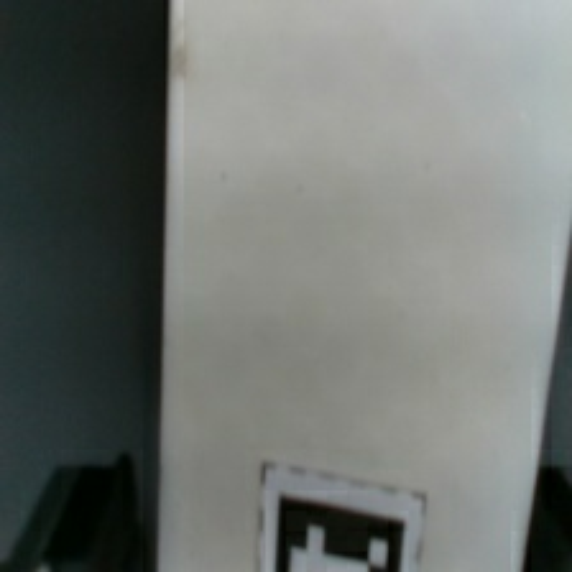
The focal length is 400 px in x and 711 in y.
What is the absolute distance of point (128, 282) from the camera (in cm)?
9.5

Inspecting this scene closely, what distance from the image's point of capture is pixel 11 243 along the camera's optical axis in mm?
95

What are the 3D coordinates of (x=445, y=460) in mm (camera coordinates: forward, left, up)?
(61, -24, -15)

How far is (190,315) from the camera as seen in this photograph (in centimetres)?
6.0

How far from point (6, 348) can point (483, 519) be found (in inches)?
4.15

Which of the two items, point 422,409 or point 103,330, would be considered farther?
point 103,330

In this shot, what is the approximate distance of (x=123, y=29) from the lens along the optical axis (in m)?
0.088

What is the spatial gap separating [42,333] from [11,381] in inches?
0.44

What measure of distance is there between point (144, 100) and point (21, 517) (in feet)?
0.224

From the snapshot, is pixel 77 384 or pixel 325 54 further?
pixel 77 384

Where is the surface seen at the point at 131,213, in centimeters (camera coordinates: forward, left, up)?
(9.3, 3.6, 0.9)

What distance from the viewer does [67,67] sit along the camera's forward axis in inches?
3.53

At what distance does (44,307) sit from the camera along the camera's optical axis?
9.6cm

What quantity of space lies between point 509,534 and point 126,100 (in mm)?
88

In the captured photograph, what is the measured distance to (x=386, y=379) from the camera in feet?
0.198

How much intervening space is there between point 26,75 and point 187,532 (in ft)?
0.228

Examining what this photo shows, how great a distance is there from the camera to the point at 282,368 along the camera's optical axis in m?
0.061

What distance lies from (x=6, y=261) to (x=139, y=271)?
32mm

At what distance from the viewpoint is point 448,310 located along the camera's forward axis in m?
0.059

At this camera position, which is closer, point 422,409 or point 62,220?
point 422,409

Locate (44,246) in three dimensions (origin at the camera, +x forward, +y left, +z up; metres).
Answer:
(0.094, 0.057, 0.005)
